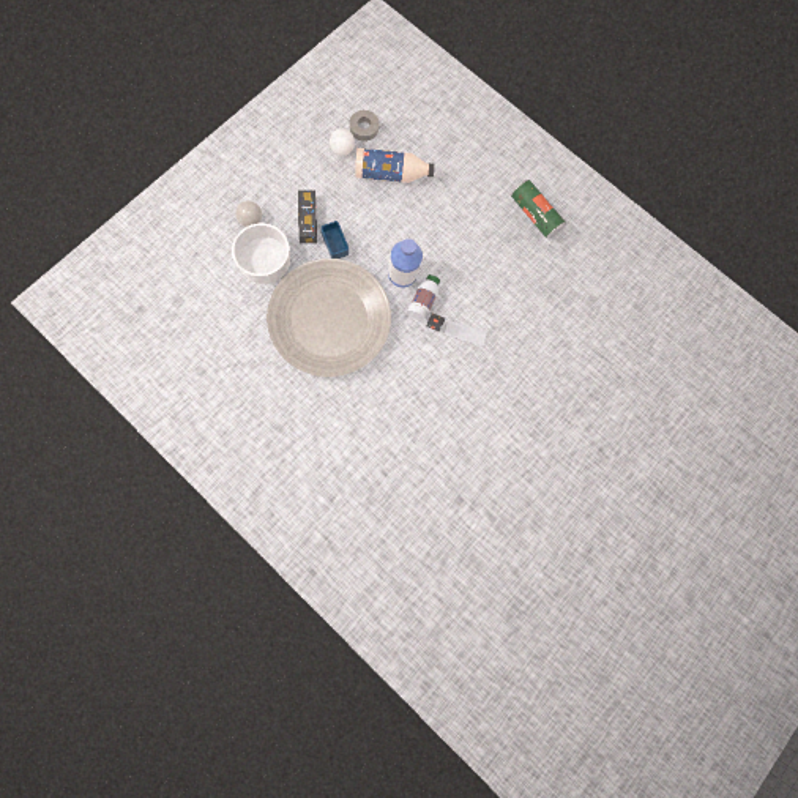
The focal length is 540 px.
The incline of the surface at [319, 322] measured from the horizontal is 0°.
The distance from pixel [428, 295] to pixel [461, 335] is 0.112 metres.
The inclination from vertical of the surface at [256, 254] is 90°.
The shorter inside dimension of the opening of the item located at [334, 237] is 0.036 metres.
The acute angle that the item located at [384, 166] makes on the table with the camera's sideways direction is 4°.
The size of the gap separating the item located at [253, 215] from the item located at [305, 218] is 0.078 metres.
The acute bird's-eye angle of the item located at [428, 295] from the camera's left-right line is 66°.
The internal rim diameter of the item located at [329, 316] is 0.256 metres.
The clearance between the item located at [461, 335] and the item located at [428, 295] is 0.046 metres.
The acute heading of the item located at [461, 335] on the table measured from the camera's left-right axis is 15°.
